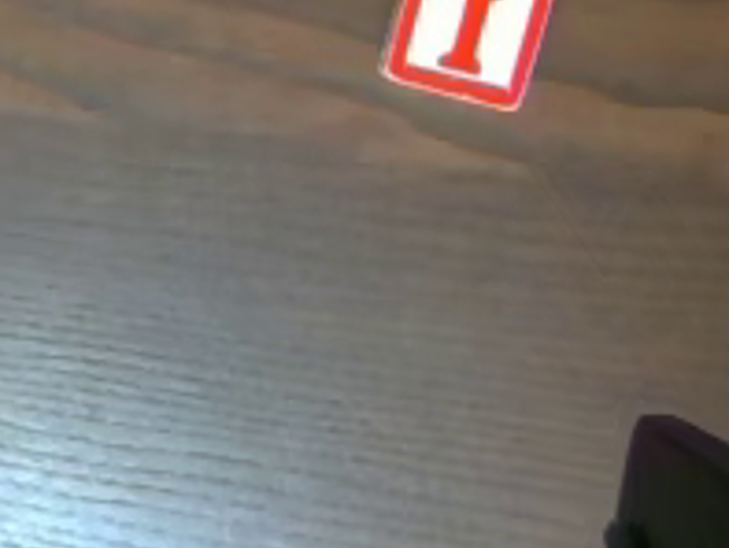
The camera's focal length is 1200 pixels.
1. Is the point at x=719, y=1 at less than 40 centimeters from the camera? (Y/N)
Y
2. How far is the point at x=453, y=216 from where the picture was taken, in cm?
About 30.9 centimeters
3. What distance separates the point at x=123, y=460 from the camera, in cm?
About 31.6 centimeters
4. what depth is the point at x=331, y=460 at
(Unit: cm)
About 31.9 centimeters
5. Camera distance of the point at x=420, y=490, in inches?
About 12.6 inches
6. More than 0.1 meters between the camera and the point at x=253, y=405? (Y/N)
Y
